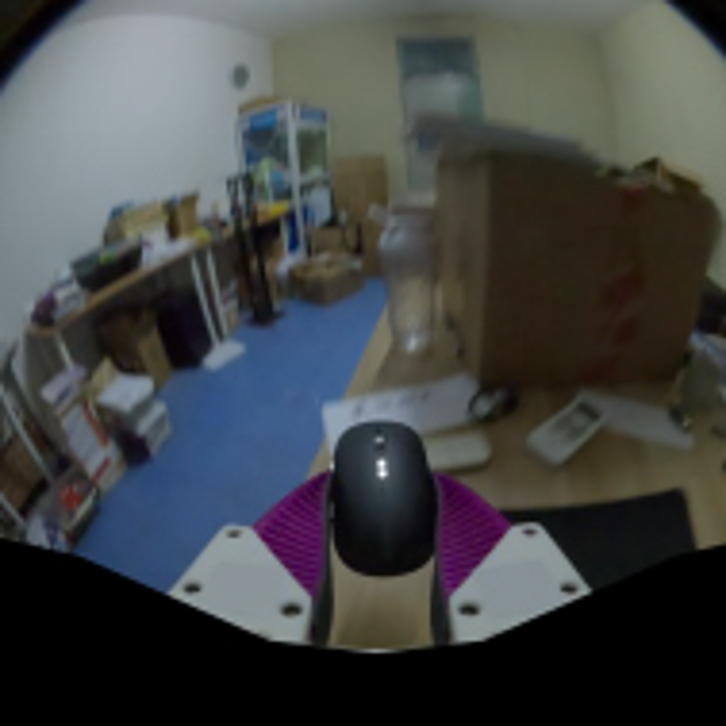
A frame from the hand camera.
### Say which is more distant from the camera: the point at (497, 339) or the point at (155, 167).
The farther one is the point at (155, 167).

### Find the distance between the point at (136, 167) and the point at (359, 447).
Just about 9.0 feet.

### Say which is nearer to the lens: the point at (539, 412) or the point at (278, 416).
The point at (539, 412) is closest.

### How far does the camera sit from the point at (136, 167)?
Somewhere near 5.6 feet.

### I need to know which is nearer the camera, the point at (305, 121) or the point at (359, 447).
The point at (359, 447) is closer.

